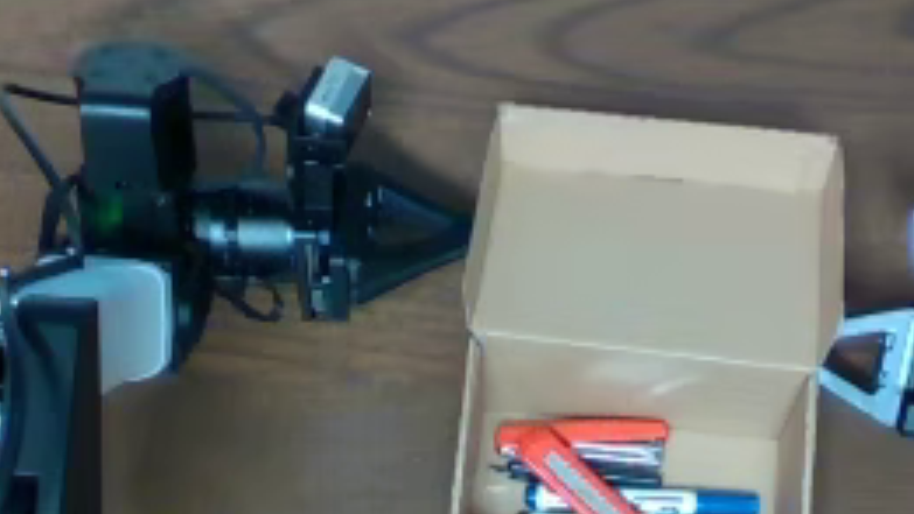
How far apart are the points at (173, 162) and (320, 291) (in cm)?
10.7
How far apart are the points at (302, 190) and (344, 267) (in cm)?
4.7
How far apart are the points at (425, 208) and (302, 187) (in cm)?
7.7
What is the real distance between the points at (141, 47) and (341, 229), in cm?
13.9
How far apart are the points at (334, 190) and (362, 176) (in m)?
0.017
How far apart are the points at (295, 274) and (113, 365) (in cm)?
17.8
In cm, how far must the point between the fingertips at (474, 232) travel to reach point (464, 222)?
0.9
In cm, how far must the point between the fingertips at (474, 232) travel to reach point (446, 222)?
1.7
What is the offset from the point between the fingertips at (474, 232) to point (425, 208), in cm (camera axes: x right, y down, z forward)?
-2.7, -1.2, -0.9
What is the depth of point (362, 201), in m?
0.880
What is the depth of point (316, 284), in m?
0.878
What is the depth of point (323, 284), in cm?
87.8
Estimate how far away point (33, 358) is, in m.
0.589
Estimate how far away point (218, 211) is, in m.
0.860
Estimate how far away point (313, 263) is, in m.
0.870
